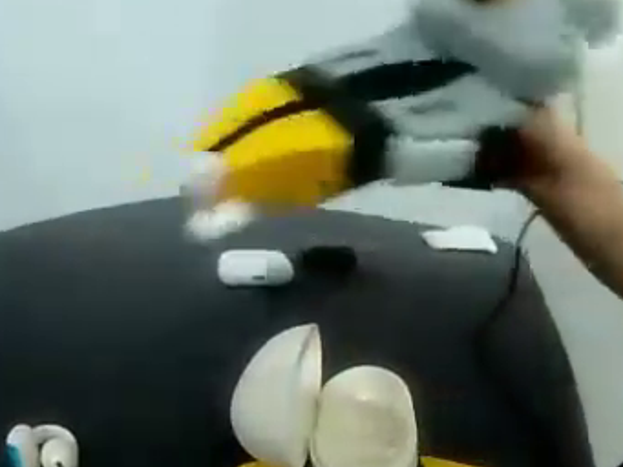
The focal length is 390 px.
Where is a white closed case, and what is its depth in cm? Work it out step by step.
Pixel: (254, 267)
Edge pixels: (218, 267), (293, 267)
Size in the image = 293 - 218 = 75 px
Real size ≈ 6.0 cm
Distance from the camera = focal length * real size / size in the image = 390 * 6.0 / 75 = 31.2 cm
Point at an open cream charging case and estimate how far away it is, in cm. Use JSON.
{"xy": [327, 431], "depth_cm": 9.2}
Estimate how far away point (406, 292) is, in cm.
31.3
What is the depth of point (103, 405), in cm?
12.8
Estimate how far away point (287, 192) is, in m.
0.118
